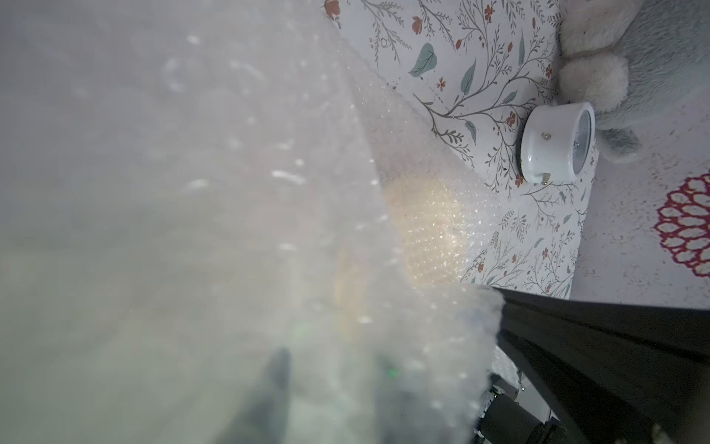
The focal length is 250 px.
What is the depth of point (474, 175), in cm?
26.2
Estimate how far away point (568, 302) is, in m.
0.096
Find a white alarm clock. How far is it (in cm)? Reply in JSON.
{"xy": [557, 144], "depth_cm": 27.1}
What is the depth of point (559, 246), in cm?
42.1
